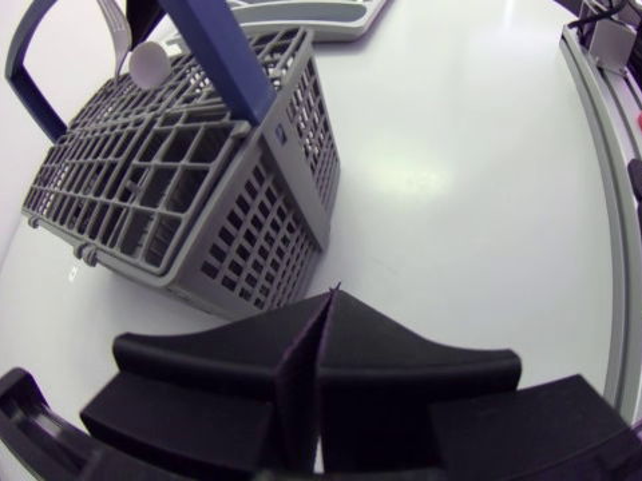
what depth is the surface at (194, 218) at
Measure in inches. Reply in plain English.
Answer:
The surface at (194, 218) is at a depth of 3.9 inches.
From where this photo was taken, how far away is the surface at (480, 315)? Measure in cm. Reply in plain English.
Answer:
Relative to the camera, the surface at (480, 315) sits at a depth of 16.6 centimeters.
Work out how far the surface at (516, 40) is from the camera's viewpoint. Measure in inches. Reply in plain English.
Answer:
In this image, the depth of the surface at (516, 40) is roughly 11.1 inches.
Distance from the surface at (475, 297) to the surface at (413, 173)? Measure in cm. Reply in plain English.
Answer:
Measured point to point, the surface at (413, 173) and the surface at (475, 297) are 10.6 centimeters apart.
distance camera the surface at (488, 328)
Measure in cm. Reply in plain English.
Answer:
The surface at (488, 328) sits 16.1 centimeters from the camera.
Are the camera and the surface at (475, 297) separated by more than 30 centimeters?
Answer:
No
